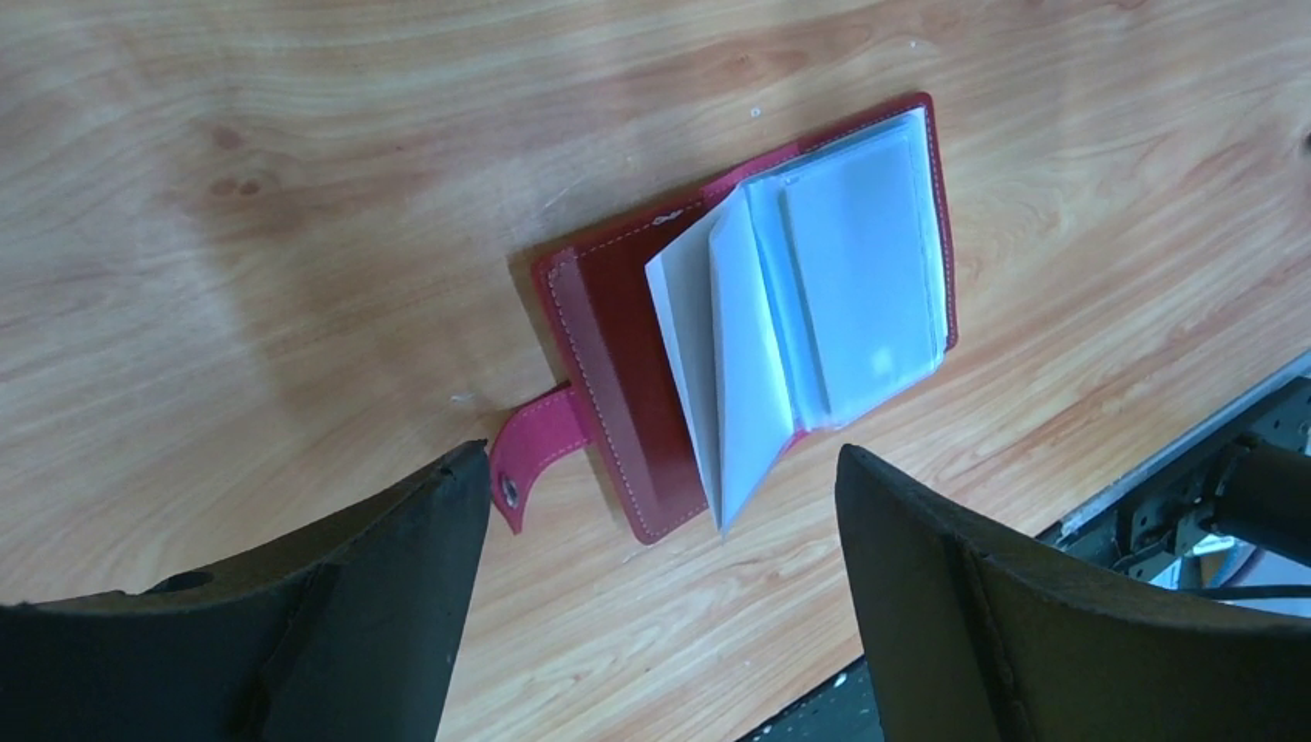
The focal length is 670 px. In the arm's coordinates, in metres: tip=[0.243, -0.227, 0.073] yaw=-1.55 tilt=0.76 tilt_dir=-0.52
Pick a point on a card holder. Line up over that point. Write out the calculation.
Card holder: at (620, 413)
Spot straight below the gripper: (575, 388)
Offset right in the picture ≈ 0.014 m
Offset up in the picture ≈ -0.008 m
Picture right, in the arm's axes = (cos(yaw), sin(yaw)) = (cos(-1.55), sin(-1.55)) = (0.021, -1.000)
Picture up, in the arm's axes = (-sin(yaw), cos(yaw)) = (1.000, 0.021)
Move = offset right * picture right + offset up * picture up = 0.014 * (0.021, -1.000) + (-0.008) * (1.000, 0.021) = (-0.008, -0.014) m
New position = tip + move = (0.243, -0.227) + (-0.008, -0.014) = (0.235, -0.241) m
Distance to move = sqrt((-0.008)^2 + (-0.014)^2) = 0.016 m
Already lined up (within 0.02 m)? 0.016 < 0.02, so yes
